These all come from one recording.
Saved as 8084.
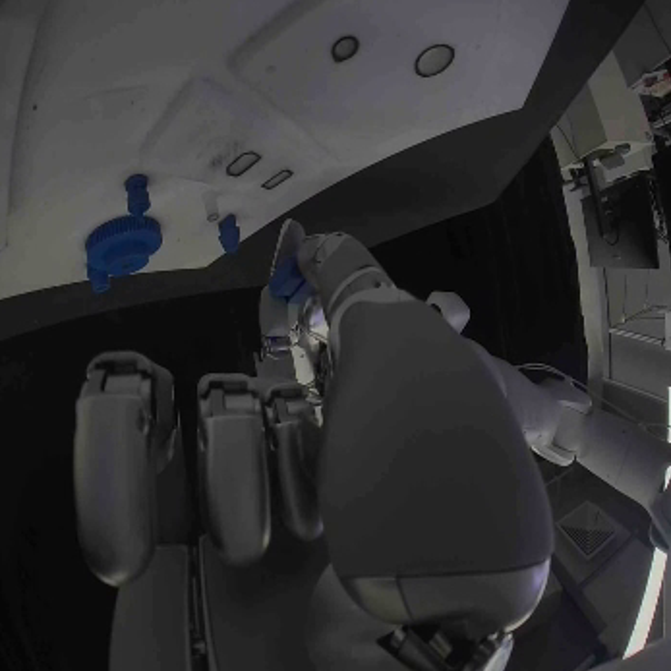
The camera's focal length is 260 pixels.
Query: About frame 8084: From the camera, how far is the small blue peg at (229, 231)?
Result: Approximately 21.9 cm.
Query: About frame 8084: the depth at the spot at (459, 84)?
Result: Approximately 12.1 cm.
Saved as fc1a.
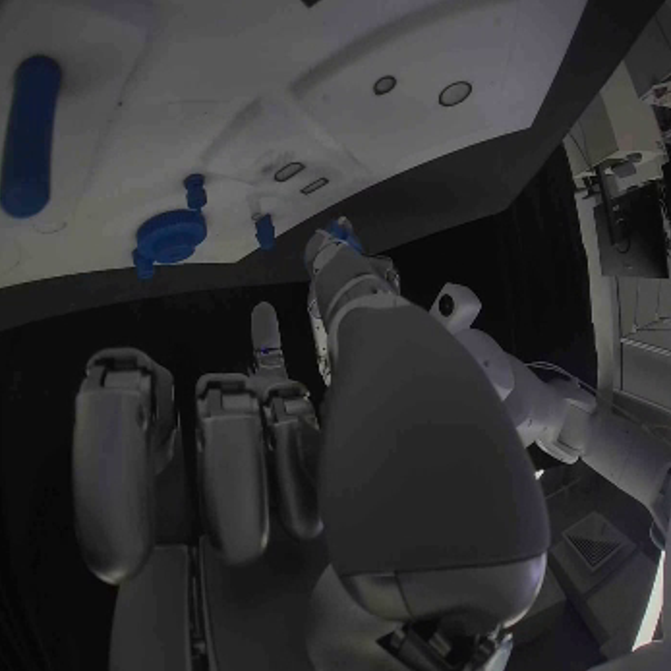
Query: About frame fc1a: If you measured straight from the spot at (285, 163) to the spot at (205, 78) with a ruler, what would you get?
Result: Approximately 8.5 cm.
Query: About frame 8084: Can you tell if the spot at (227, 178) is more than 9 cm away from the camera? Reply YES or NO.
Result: YES.
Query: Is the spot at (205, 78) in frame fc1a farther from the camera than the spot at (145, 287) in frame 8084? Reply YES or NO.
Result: NO.
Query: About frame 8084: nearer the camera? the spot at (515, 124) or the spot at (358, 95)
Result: The spot at (358, 95).
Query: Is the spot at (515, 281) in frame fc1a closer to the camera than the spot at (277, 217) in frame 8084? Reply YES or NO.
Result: NO.
